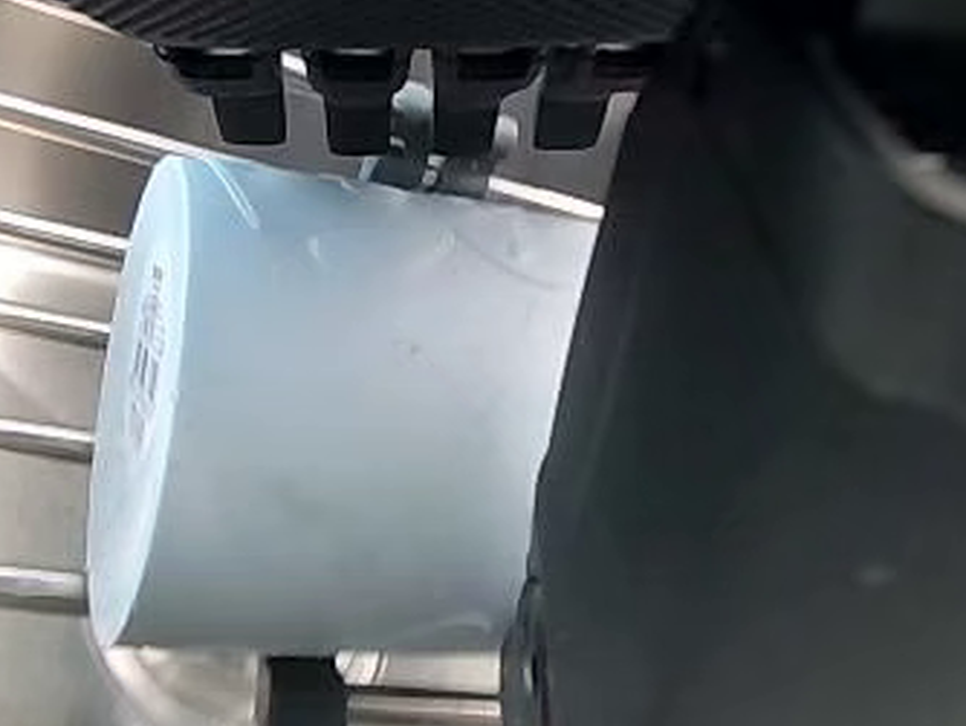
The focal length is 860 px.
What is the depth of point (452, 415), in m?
0.108
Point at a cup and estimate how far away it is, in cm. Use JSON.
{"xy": [336, 357], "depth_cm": 10.6}
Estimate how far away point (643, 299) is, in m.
0.059
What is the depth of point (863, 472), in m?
0.047
